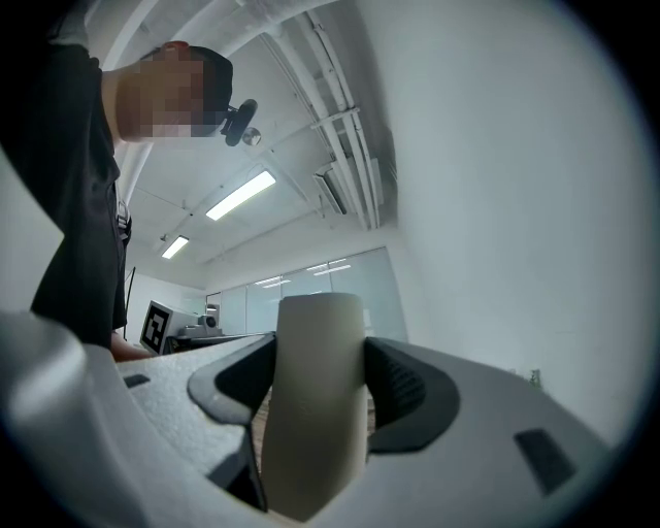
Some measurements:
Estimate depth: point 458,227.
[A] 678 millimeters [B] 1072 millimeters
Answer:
A
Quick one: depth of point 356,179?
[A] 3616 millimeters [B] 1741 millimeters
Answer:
B
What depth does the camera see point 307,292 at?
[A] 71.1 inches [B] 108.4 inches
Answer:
B
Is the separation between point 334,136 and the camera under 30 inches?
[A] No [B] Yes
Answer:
A
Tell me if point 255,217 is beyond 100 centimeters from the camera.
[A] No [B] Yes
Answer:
B
